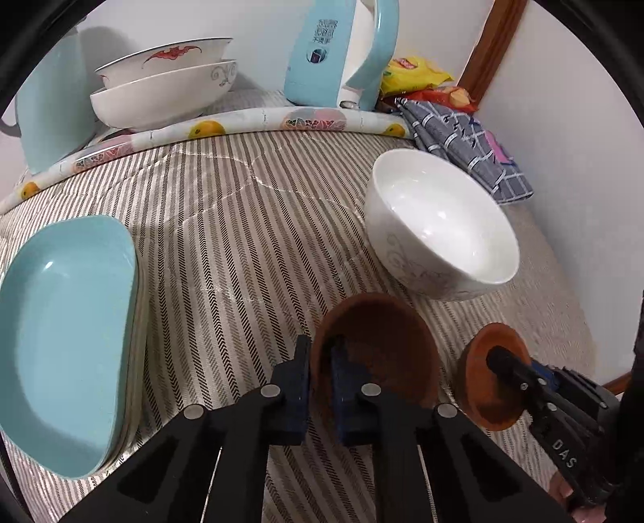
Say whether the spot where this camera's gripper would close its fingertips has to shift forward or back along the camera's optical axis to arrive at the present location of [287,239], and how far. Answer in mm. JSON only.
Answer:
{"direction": "forward", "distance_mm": 37}

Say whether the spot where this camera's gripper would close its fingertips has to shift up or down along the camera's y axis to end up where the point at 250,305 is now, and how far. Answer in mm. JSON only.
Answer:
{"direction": "up", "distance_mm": 19}

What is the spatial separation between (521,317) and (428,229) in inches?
5.71

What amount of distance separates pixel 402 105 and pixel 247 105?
0.22 metres

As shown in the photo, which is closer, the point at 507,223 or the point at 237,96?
the point at 507,223

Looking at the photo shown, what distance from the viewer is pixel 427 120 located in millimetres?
255

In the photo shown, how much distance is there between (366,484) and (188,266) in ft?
0.55

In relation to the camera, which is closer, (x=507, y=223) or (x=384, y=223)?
(x=384, y=223)

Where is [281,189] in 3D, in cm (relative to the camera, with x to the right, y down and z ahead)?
(-3.0, -7.5, 19.5)

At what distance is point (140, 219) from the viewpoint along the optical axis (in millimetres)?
150

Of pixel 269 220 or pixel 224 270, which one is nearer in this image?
pixel 224 270

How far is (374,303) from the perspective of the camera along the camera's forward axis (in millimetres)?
126

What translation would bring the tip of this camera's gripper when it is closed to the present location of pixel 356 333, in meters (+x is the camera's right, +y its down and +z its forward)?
(0.023, -0.004, 0.008)

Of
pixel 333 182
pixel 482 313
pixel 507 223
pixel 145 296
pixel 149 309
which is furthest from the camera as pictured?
pixel 333 182

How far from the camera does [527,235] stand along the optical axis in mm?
292

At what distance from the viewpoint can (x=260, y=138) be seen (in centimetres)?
23.1

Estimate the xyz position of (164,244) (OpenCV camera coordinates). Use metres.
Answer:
(-0.105, -0.024, 0.145)

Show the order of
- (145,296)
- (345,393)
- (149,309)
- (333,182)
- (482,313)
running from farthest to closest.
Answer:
(333,182) → (482,313) → (149,309) → (145,296) → (345,393)

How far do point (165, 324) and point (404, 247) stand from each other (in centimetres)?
14.0

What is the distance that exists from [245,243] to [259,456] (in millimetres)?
132

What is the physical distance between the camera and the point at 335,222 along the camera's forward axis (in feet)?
0.61

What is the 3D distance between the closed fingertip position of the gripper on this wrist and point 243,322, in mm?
43

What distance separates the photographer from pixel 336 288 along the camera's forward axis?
15.8cm

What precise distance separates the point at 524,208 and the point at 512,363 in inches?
16.46

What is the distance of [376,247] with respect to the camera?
0.15 meters

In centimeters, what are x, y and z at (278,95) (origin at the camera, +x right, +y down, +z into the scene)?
(-6.4, -30.0, 31.8)

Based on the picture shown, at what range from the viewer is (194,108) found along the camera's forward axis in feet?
0.63
